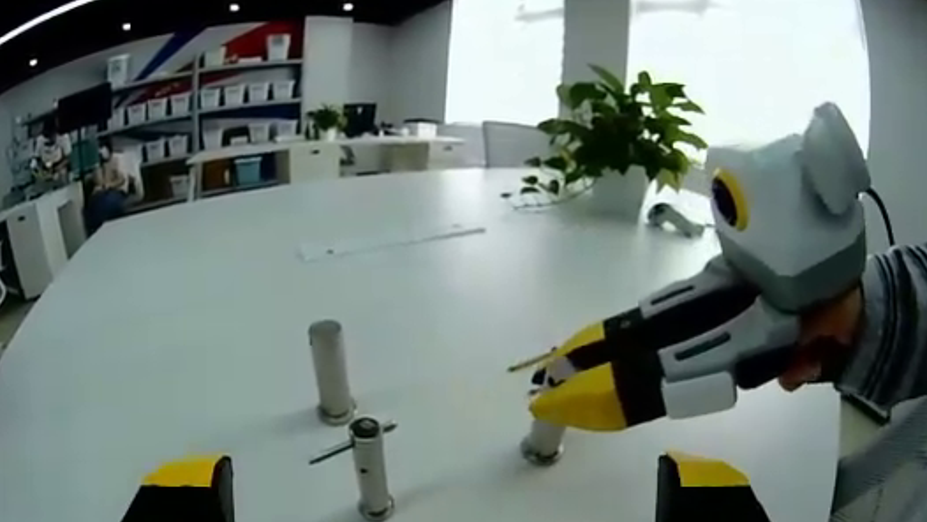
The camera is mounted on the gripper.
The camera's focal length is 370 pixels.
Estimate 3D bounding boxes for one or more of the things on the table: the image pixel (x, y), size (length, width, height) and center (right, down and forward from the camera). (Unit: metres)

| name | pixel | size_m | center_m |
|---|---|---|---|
| silver metal cylinder | [376, 503] | [0.014, 0.012, 0.062] | [-0.038, 0.095, 0.140] |

